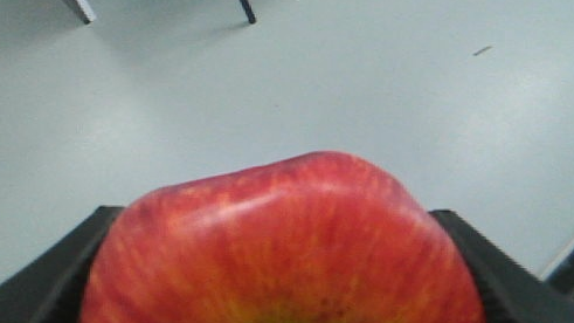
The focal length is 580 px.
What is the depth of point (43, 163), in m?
1.31
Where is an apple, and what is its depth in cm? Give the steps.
Position in the image: (295, 281)
Endpoints: (89, 278), (471, 278)
Size in the image = 471 − 89 = 382 px
True size ≈ 5.8 cm
Distance from the camera = focal length × true size ÷ size in the image = 580 × 5.8 ÷ 382 = 8.8 cm
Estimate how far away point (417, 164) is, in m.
1.21
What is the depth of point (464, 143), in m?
1.23
